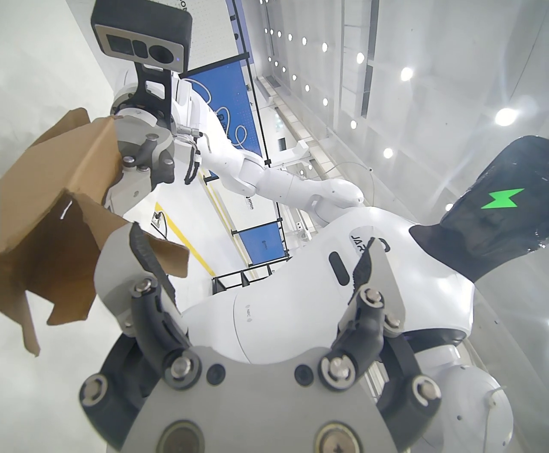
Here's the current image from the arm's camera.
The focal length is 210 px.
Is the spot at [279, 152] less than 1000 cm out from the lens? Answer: yes
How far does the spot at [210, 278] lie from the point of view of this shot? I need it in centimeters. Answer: 253.2 cm
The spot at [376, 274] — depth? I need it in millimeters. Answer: 96 mm
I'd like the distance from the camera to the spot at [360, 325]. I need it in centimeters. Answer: 7.3 cm
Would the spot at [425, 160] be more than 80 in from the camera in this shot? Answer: yes
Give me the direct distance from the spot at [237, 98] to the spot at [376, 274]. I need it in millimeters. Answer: 3024 mm
